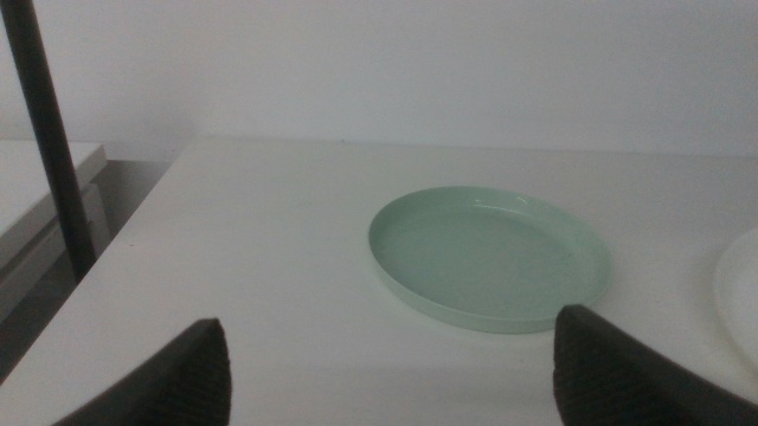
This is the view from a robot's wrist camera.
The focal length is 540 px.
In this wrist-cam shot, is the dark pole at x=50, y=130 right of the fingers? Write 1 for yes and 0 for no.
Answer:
0
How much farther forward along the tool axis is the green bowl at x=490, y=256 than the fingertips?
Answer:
Counting only the direction the gripper points, the green bowl at x=490, y=256 is ahead of the jaw tips by 29 cm.
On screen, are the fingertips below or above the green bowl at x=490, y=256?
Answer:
In the photo, the fingertips are below the green bowl at x=490, y=256.
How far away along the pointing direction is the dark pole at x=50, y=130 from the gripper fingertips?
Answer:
The approach depth from the fingertips to the dark pole at x=50, y=130 is about 27 cm.
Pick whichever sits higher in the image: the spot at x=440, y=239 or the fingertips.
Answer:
In the image, the spot at x=440, y=239 appears higher than the fingertips.
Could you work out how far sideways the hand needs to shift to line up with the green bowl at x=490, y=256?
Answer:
Relative to the jaws, the side-to-side position of the green bowl at x=490, y=256 is 9 cm to the right.
